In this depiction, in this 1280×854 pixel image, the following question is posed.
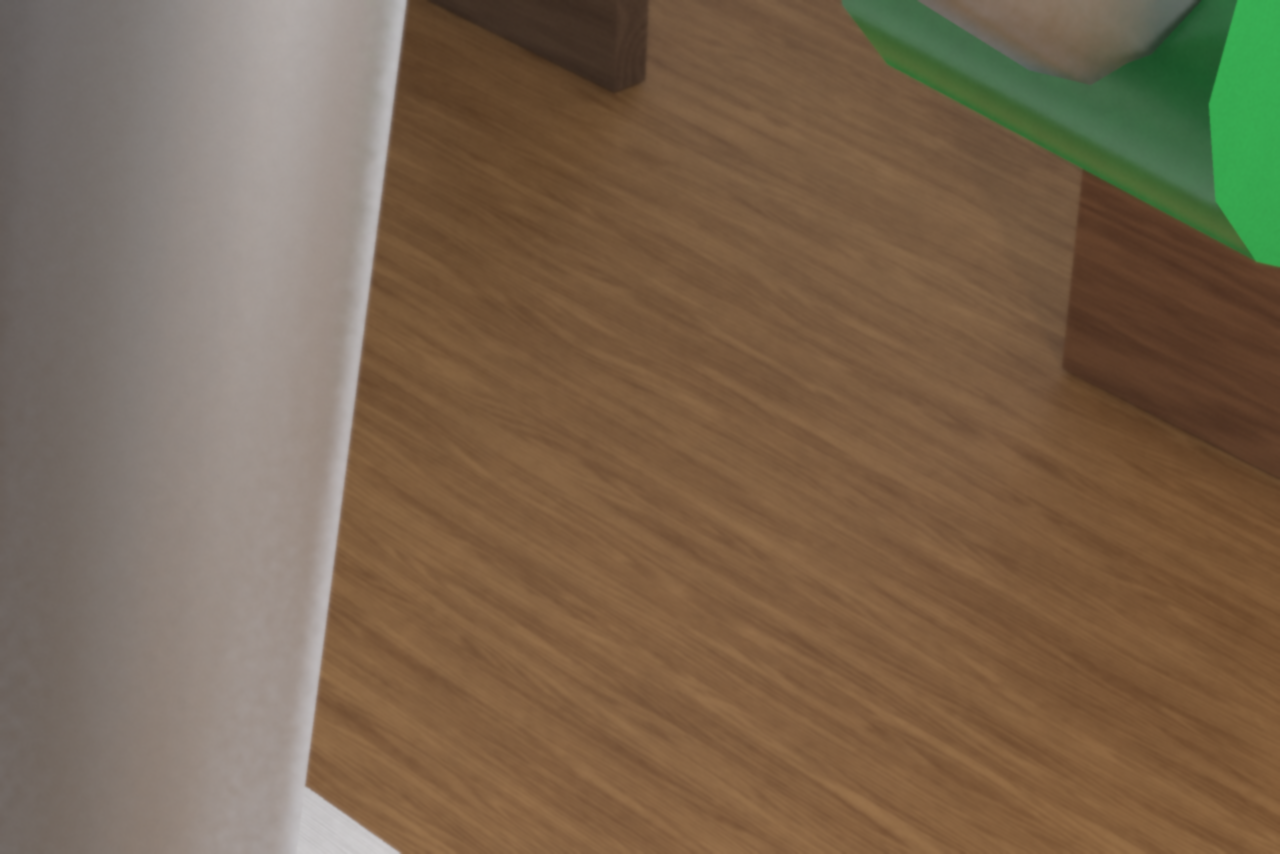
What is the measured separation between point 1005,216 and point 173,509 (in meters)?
2.515

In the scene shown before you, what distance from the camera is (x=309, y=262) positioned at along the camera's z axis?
0.477m

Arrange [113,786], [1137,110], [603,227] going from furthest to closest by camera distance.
[603,227] → [1137,110] → [113,786]

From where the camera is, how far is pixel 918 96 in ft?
10.320

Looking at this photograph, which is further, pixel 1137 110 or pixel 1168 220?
pixel 1168 220

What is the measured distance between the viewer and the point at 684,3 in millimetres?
3287

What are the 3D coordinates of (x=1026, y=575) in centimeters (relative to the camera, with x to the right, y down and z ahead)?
(25.2, 9.7, 252.6)

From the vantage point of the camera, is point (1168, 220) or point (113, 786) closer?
point (113, 786)

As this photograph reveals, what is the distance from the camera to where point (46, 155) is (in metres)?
0.458

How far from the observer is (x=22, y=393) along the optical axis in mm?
471

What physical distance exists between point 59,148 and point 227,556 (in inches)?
2.38

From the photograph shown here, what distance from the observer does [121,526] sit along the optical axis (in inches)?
18.87

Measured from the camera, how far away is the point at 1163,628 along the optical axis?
247.8cm

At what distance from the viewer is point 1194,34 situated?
2.137 feet

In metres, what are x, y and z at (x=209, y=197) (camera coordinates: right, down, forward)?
(-0.051, -0.027, 0.463)

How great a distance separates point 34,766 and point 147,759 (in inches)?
0.57

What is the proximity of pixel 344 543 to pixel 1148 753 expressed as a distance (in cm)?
54.5

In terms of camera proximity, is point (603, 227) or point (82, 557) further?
point (603, 227)

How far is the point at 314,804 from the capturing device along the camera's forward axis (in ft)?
3.240

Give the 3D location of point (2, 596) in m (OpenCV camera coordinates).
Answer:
(-0.079, 0.021, 0.483)

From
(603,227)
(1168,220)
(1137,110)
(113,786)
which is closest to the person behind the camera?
(113,786)

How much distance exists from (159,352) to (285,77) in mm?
37

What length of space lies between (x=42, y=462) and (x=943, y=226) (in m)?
2.498
